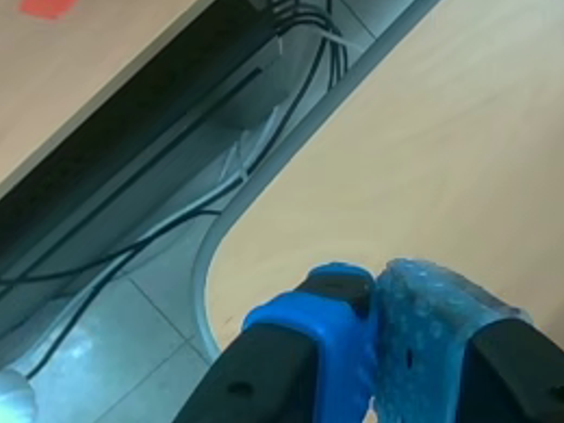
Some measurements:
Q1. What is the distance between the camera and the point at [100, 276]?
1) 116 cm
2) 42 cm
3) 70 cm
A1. 1

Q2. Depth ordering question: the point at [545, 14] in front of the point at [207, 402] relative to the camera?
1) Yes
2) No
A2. 2

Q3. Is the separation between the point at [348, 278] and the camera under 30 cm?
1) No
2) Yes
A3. 2

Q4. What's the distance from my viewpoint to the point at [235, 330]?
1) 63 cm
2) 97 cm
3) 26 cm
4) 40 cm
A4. 4

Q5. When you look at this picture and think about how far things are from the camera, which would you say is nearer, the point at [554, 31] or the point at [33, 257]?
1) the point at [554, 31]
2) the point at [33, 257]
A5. 1

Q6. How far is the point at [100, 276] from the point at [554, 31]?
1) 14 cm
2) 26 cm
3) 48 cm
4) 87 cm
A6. 4

